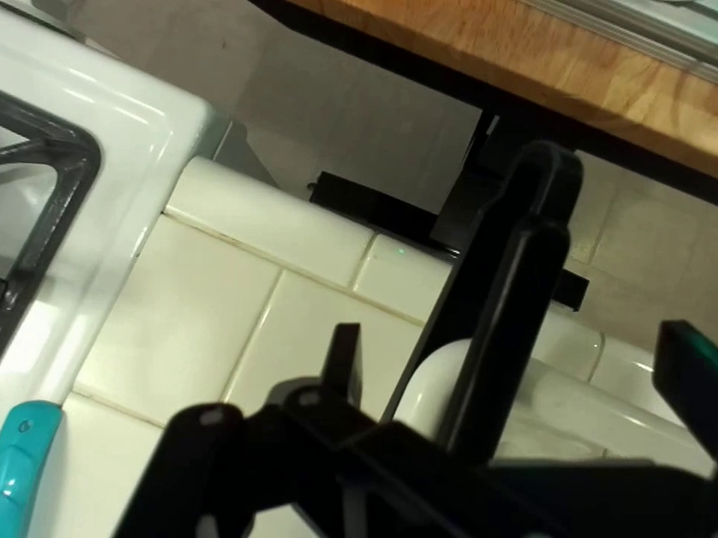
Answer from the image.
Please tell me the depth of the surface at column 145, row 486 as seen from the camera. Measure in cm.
Approximately 9.2 cm.
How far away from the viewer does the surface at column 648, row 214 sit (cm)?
Approximately 130.9 cm.
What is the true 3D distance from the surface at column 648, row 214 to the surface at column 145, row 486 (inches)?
Approximately 56.8 in.
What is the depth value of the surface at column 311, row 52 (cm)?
Approximately 137.4 cm.
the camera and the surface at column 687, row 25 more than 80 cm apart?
No.
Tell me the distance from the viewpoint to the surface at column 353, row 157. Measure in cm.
Approximately 134.3 cm.
